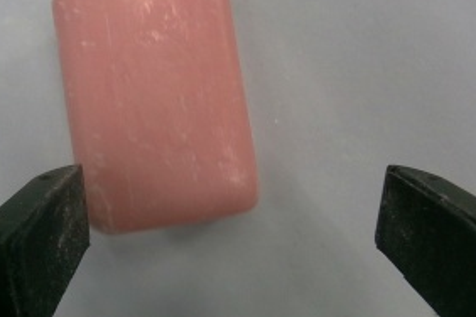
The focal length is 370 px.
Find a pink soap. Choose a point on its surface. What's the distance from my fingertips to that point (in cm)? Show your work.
Where the fingertips would meet: at (232, 188), depth: about 11.2 cm
Pink soap: at (162, 147), depth: about 10.2 cm
Forward = object depth - fingertip depth = 10.2 - 11.2 = -1.0 cm
Right of the fingertips: about -2.0 cm
Down from the fingertips: about -1.2 cm
Straight-line distance = sqrt(forward^2 + right^2 + down^2) = sqrt((-1.0)^2 + (-2.0)^2 + (-1.2)^2) = 2.5 cm
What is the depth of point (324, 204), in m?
0.132
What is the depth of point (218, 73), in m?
0.104
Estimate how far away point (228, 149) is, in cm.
10.4
